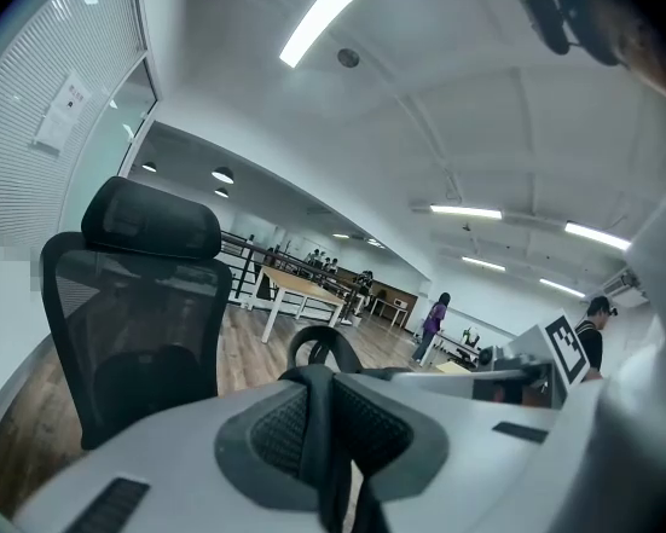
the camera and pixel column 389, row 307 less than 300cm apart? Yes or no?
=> No
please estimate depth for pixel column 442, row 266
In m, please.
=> Roughly 5.676m
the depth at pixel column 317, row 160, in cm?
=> Roughly 291.8cm
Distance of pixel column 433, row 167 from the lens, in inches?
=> Roughly 113.8in
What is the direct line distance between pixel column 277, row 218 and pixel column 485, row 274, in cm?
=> Roughly 626.8cm
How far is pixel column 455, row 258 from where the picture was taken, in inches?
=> Roughly 211.4in
